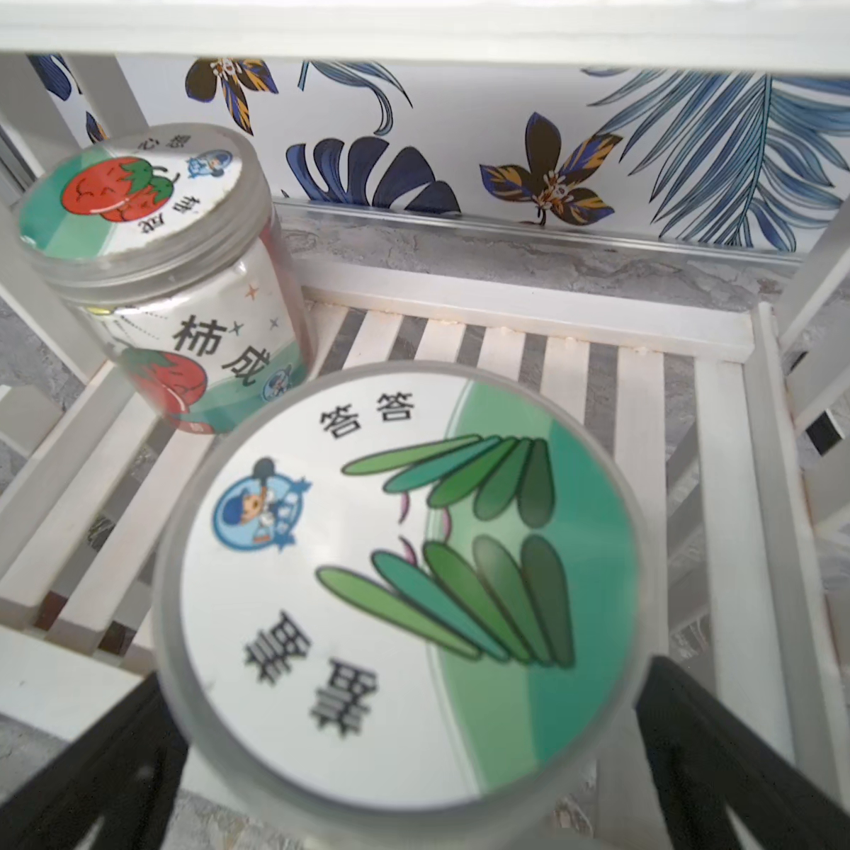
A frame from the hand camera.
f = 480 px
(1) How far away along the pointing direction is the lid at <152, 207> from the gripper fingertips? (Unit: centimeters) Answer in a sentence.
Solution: Projected onto the approach axis, the distance from the fingertips to the lid at <152, 207> comes to 10.3 cm.
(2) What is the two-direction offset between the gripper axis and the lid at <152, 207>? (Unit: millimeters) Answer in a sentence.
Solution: In the gripper frame, pointing the fingers straight at the lid at <152, 207> calls for a shift of 89 mm left and 75 mm up.
